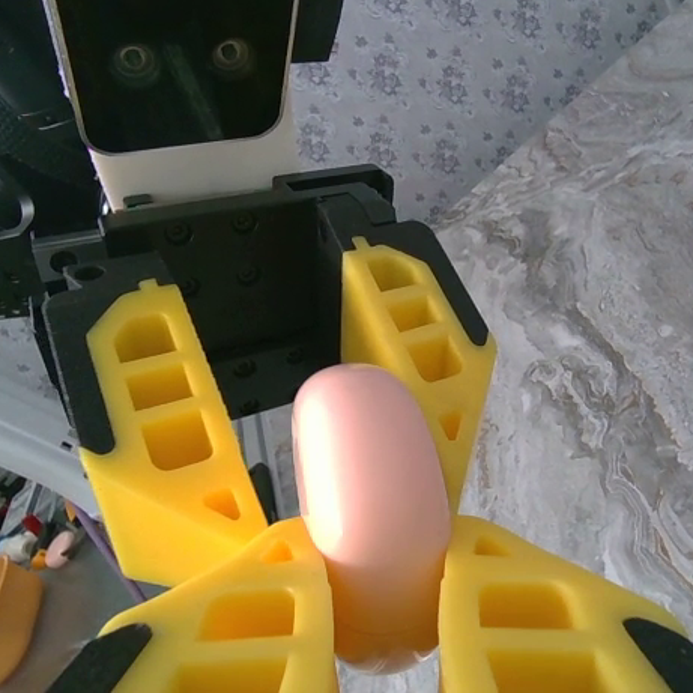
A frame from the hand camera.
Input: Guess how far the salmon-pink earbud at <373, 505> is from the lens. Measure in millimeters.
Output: 77 mm
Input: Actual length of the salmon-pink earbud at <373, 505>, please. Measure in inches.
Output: 1.7 in
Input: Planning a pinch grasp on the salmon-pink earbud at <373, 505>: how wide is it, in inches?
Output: 0.8 in
